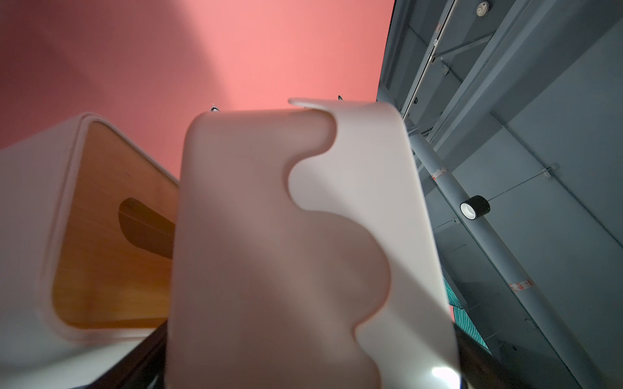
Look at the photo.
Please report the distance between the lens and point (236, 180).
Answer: 7.2 cm
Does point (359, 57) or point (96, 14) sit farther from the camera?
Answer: point (359, 57)
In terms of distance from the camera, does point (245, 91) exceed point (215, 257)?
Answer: yes
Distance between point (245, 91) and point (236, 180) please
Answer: 40.2 cm
